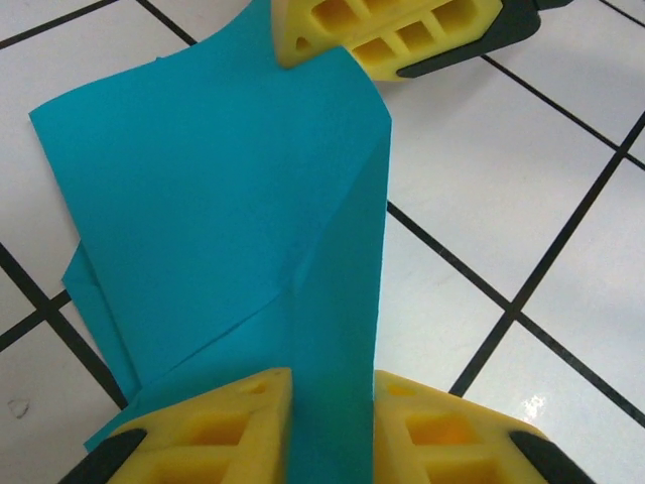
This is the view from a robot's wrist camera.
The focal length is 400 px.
- the teal-blue paper near (223,175) distance from lens: 127mm
- lateral correction for the teal-blue paper near (223,175): left
- Image-frame vertical shift to point the fingers at the teal-blue paper near (223,175): up
